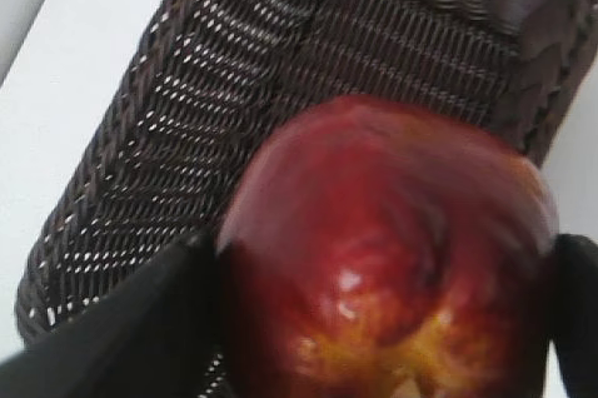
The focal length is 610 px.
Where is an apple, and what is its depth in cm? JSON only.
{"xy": [389, 270], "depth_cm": 9.0}
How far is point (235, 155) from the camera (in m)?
0.390
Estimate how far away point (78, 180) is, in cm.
32.9
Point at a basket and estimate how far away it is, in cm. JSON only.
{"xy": [184, 83], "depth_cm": 34.2}
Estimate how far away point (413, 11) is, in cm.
37.9
